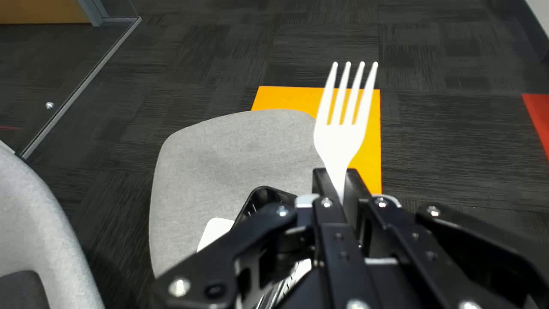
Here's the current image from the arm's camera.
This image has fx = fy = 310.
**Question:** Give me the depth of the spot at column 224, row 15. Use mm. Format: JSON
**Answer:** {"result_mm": 2199}

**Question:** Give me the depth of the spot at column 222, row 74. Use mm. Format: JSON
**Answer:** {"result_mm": 1773}

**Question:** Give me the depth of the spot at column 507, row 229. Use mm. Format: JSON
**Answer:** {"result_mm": 1062}

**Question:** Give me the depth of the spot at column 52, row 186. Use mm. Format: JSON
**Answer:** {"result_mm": 1368}

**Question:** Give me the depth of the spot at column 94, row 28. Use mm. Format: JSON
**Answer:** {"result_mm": 2252}

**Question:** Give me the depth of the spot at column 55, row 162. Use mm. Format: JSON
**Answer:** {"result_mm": 1460}

